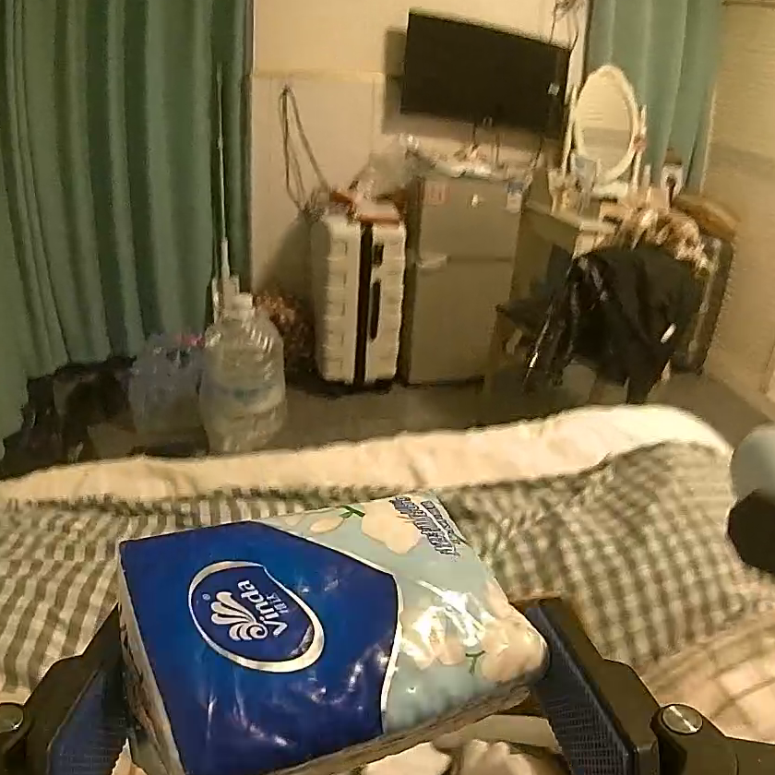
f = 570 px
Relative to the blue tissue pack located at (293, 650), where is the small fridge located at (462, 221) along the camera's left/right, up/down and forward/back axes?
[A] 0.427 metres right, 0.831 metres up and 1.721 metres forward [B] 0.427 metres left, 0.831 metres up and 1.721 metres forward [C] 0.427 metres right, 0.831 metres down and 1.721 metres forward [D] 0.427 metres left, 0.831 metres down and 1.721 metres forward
A
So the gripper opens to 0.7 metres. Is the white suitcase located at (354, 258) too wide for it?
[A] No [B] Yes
A
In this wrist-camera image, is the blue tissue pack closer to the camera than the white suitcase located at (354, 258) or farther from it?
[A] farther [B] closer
B
